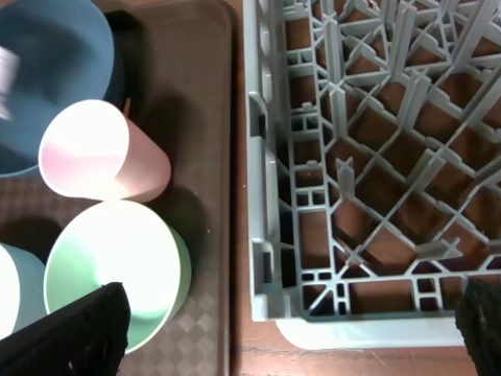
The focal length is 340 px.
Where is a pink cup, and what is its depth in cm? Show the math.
Position in the image: (104, 163)
Endpoints: (103, 200), (107, 104)
Apparent size = √((107 − 103)² + (200 − 104)²) = 96 px
Real size ≈ 7.4 cm
Distance from the camera = focal length × real size ÷ apparent size = 340 × 7.4 ÷ 96 = 26.2 cm
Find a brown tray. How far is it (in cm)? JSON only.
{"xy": [171, 34], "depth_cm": 36.7}
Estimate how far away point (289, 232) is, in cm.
27.7
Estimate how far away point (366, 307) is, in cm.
26.6
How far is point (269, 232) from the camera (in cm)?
21.1
